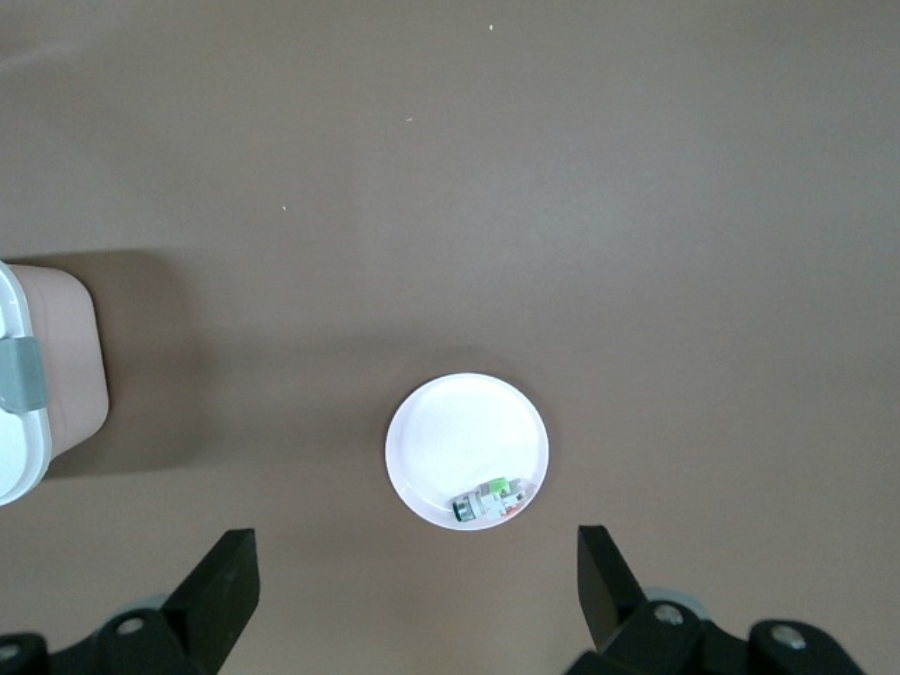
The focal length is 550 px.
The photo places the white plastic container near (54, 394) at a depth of 0.510 metres.
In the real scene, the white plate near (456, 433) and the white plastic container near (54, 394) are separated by 0.402 metres, point to point.
